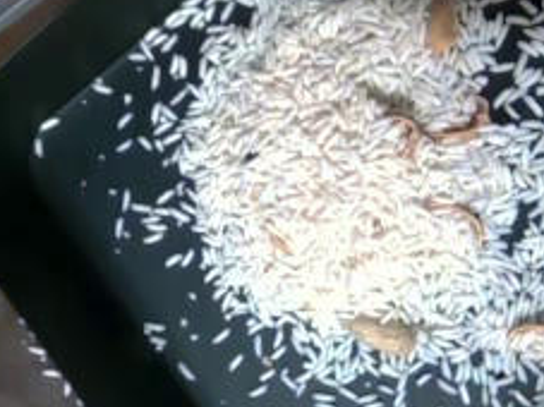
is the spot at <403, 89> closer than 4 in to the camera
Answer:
No.
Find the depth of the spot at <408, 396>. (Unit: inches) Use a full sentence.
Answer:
The spot at <408, 396> appears at a camera distance of 9.3 in.
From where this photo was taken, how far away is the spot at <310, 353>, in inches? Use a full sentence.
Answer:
From the lens, the spot at <310, 353> is about 9.4 in away.
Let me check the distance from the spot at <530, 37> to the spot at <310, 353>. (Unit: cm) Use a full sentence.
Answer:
A straight line from the spot at <530, 37> to the spot at <310, 353> would be 10.8 cm long.
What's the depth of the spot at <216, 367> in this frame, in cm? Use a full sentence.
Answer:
The spot at <216, 367> is at a depth of 24.5 cm.
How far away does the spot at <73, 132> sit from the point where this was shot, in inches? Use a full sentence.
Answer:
The z-distance from the camera to the spot at <73, 132> is 9.6 in.
